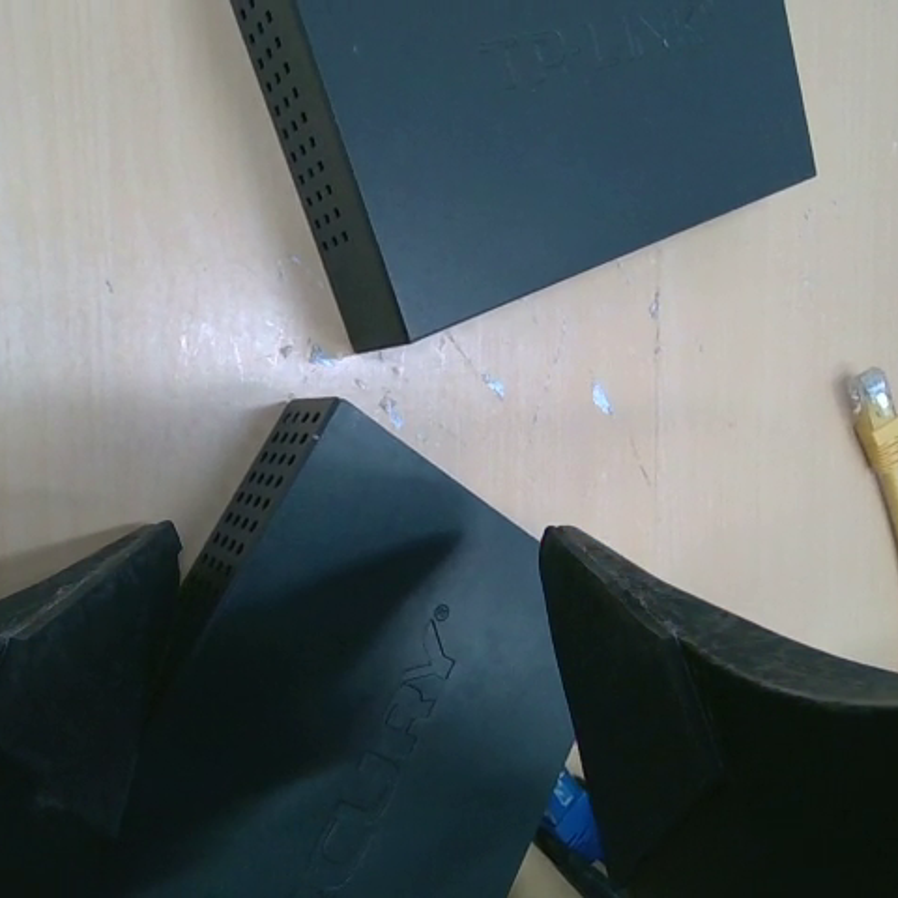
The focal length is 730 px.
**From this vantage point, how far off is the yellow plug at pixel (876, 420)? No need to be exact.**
About 27 cm

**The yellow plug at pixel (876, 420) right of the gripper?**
Yes

